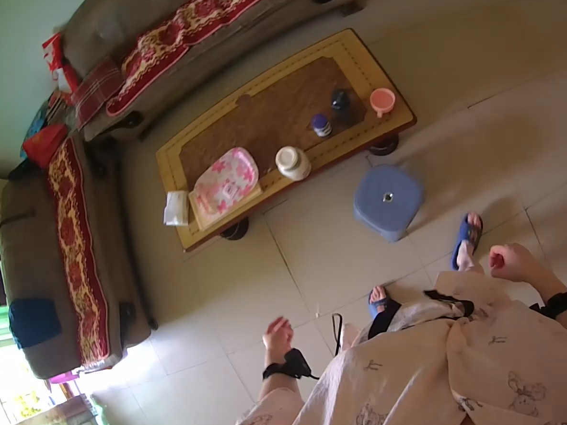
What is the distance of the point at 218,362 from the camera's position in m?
1.548

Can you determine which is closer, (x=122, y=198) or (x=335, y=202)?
(x=335, y=202)

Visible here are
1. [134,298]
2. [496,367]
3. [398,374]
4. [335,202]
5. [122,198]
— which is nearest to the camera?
[496,367]

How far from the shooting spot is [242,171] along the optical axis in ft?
3.749

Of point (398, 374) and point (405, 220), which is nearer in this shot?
point (398, 374)

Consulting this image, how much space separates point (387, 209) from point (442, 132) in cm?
56.2

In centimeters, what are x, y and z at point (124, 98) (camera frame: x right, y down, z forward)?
(-96.3, -66.3, 145.6)

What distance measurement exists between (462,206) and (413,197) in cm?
29.5

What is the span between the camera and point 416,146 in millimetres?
1280

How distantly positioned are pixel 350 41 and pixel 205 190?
0.848 meters

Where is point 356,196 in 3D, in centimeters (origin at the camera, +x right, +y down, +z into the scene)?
(28.6, -6.4, 112.6)

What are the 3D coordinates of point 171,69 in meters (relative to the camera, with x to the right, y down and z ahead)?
(-0.664, -0.788, 1.431)

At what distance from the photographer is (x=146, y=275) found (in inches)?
68.11

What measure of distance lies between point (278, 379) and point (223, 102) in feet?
3.648

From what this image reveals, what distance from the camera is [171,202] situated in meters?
1.189

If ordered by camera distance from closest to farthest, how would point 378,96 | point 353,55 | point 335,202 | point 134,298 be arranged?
point 378,96 < point 353,55 < point 335,202 < point 134,298

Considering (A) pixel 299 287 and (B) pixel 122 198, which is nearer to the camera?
(A) pixel 299 287

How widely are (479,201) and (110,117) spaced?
207.2 cm

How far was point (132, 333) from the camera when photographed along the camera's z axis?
1.483 meters

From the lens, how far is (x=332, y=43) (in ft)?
3.551

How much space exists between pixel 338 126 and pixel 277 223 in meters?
0.635

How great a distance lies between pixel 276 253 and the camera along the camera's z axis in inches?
58.06

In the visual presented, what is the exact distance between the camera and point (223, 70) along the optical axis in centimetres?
163.6
